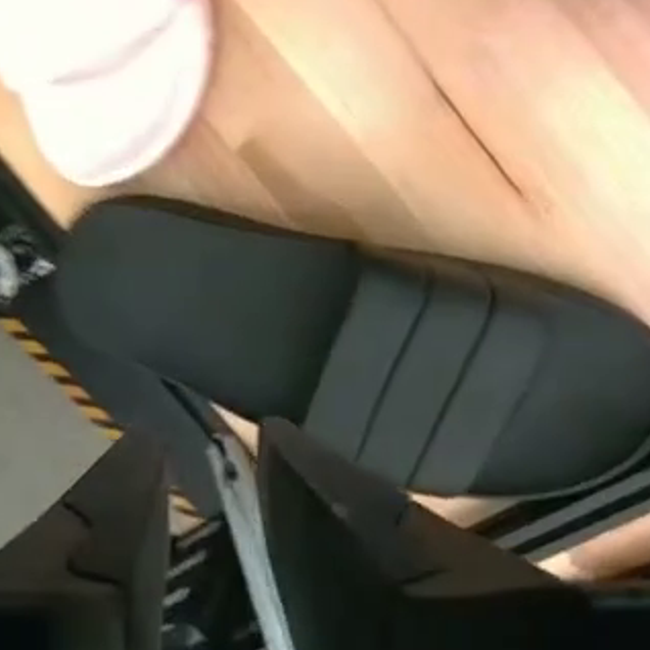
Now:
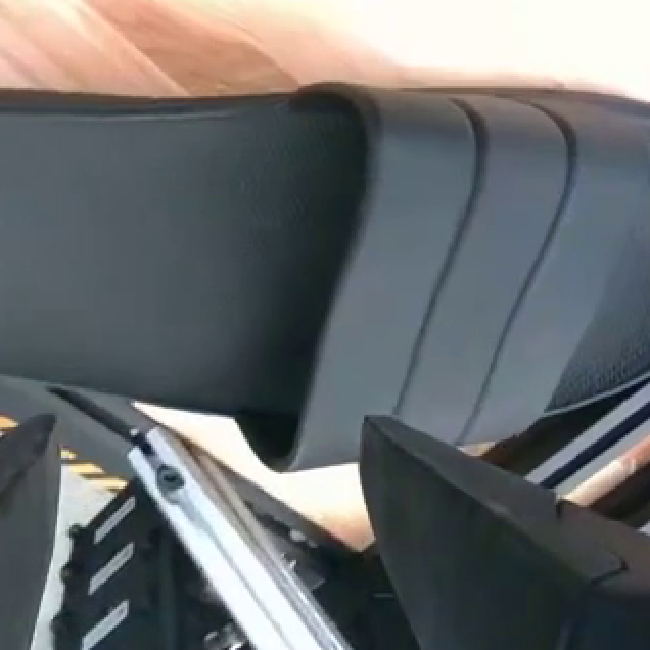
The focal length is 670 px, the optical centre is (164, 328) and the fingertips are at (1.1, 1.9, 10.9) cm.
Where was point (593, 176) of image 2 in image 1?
[506, 328]
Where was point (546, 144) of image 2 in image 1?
[473, 301]
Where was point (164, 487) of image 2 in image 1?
[225, 477]
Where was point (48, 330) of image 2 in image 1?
[177, 344]
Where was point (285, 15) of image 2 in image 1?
[366, 192]
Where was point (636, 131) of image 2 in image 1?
[551, 308]
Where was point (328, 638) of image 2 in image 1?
[283, 626]
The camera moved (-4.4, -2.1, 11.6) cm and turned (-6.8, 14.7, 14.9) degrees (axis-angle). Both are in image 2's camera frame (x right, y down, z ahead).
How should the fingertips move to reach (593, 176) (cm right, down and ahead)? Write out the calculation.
Same point in image 1: (506, 328)
Lens distortion: small
With the camera's turn undone = (506, 328) rotated by (6.8, -14.7, -14.9) degrees = (295, 192)
Disparity in x = 295 - 593 = -298 px
Pixels from centre = 295 - 164 = 131 px
Depth = (focal length · move right - pixels from centre · move ahead) / disparity = (670 · (-4.4) - 131 · 11.6) / (-298) = (-2948 - 1519.6) / (-298) = -4467.6 / (-298) = 15.0 cm
Right of the camera = (x - centre x) · depth / focal length = (593 - 164) · 15.0 / 670 = 9.6 cm
Down from the camera = (y - centre y) · depth / focal length = (176 - 328) · 15.0 / 670 = -3.4 cm
From the fingertips = (right, down, depth) - fingertips = (9.6, -3.4, 15.0) - (1.1, 1.9, 10.9) = (8.5, -5.3, 4.1) cm
Would the fingertips close on that exact spot? no
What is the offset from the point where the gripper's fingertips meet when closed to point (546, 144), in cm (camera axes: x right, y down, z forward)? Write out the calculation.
Same point in image 1: (473, 301)
Lens distortion: small
With the camera's turn undone = (473, 301) rotated by (6.8, -14.7, -14.9) degrees = (262, 173)
Disparity in x = 262 - 546 = -284 px
Pixels from centre = 262 - 164 = 98 px
Depth = (focal length · move right - pixels from centre · move ahead) / disparity = (670 · (-4.4) - 98 · 11.6) / (-284) = (-2948 - 1136.8) / (-284) = -4084.8 / (-284) = 14.4 cm
Right of the camera = (x - centre x) · depth / focal length = (546 - 164) · 14.4 / 670 = 8.2 cm
Down from the camera = (y - centre y) · depth / focal length = (144 - 328) · 14.4 / 670 = -4.0 cm
From the fingertips = (right, down, depth) - fingertips = (8.2, -4.0, 14.4) - (1.1, 1.9, 10.9) = (7.1, -5.9, 3.5) cm
Would the fingertips close on that exact spot? no
